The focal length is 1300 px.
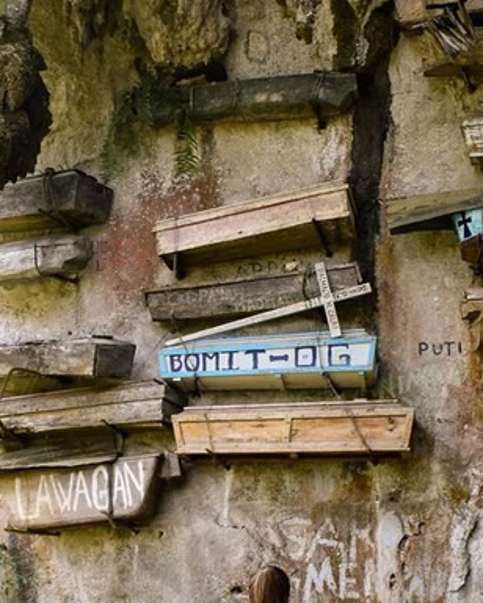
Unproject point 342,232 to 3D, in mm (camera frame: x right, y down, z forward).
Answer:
(771, -521, 9949)

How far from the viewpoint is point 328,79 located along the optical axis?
10.2 metres

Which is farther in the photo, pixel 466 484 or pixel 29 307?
pixel 29 307

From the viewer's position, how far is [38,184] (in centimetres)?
1081

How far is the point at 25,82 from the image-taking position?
970 cm

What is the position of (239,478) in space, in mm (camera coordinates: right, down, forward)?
(-19, 1381, 10038)

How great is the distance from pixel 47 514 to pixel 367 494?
2.61 metres

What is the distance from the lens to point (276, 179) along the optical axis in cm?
1047

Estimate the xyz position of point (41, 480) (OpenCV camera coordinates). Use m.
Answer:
(-1.63, 1.45, 10.48)

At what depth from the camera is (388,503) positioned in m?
9.62

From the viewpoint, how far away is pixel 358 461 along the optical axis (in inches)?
382

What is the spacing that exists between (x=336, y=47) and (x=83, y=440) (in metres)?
3.68

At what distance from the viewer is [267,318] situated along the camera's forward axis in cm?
995

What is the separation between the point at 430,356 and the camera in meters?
9.79

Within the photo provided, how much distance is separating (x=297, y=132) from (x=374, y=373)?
2.12m

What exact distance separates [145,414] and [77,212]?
5.97ft

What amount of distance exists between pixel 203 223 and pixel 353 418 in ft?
6.69

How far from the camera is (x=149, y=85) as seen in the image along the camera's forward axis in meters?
10.8

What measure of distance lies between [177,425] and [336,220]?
1972 mm
